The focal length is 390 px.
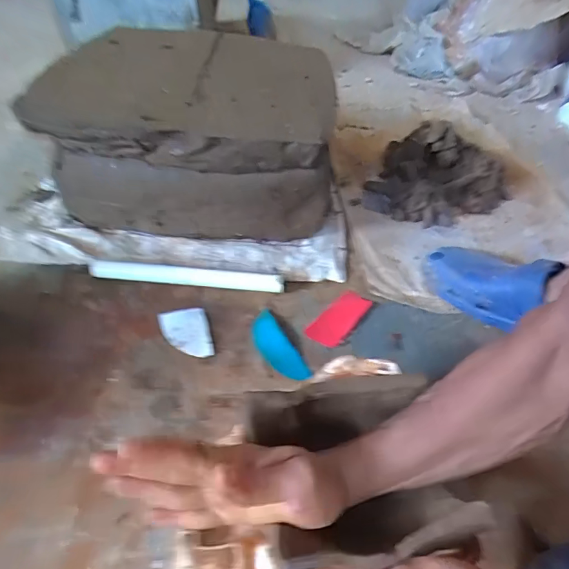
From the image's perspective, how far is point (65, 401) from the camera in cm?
43.3

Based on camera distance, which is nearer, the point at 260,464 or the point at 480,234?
the point at 260,464

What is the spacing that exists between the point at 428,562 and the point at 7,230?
66.2 centimetres

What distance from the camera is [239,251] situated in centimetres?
61.5

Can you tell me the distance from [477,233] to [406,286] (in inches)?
7.76

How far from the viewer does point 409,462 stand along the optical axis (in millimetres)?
313

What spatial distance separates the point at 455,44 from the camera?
1168 millimetres

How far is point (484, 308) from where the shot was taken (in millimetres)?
531

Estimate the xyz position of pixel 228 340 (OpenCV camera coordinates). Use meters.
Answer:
(-0.072, 0.073, 0.510)

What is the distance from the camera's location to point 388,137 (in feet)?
3.11

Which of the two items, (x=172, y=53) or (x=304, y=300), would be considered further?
(x=172, y=53)

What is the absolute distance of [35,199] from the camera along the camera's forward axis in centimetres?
67.7

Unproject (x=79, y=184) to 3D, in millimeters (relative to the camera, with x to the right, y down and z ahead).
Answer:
(-294, -143, 564)

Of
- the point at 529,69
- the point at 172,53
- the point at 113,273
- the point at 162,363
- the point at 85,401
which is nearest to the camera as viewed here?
the point at 85,401

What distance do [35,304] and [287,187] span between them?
37.6cm

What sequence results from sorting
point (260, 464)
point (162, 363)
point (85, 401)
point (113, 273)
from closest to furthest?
point (260, 464), point (85, 401), point (162, 363), point (113, 273)

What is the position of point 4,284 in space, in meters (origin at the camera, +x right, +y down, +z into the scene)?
(-0.391, 0.000, 0.551)

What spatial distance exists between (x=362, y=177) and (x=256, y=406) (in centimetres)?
57.4

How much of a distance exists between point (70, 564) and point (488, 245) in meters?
0.68

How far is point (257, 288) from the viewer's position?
0.57 metres

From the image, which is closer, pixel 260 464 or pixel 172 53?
pixel 260 464

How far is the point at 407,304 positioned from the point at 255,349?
22.8 centimetres

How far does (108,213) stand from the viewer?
604 mm
